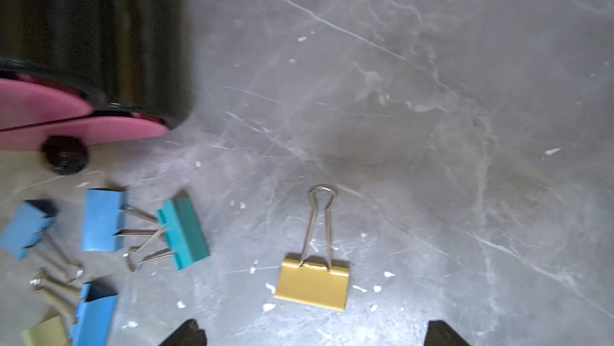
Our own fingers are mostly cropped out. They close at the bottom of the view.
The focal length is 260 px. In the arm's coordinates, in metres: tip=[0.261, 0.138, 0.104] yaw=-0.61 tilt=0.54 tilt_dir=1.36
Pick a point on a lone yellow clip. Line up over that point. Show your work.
Lone yellow clip: at (312, 284)
Spot straight below the gripper: (341, 265)
Gap right in the image ≈ -0.020 m
Gap up in the image ≈ -0.013 m
Image right, in the arm's axes = (cos(yaw), sin(yaw)) = (cos(-0.61), sin(-0.61)) = (0.820, -0.573)
Image up, in the arm's axes = (-sin(yaw), cos(yaw)) = (0.573, 0.820)
Move = gap right · image right + gap up · image up = -0.020 · (0.820, -0.573) + (-0.013) · (0.573, 0.820) = (-0.024, 0.001) m
Goal = tip + move = (0.261, 0.138) + (-0.024, 0.001) = (0.237, 0.139) m
Length of the move = √((-0.024)² + 0.001²) = 0.024 m
Lined up before moving (within 0.02 m)? 0.024 ≥ 0.02, so no
